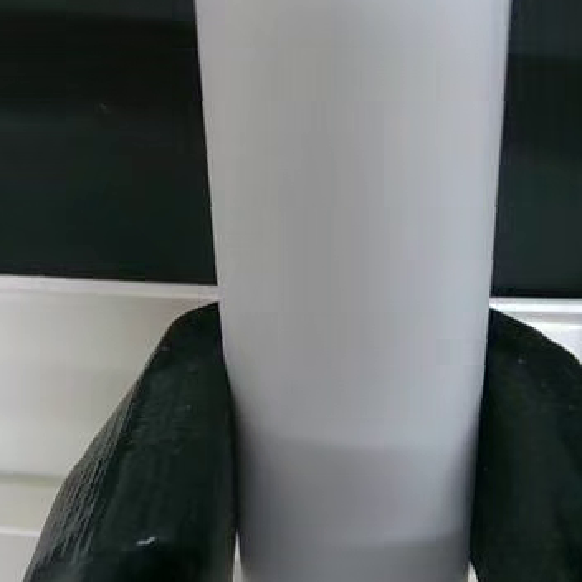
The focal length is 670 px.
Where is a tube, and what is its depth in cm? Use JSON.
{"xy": [353, 5], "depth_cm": 5.8}
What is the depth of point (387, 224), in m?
0.06
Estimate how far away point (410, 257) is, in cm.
6.3
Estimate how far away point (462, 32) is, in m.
0.06
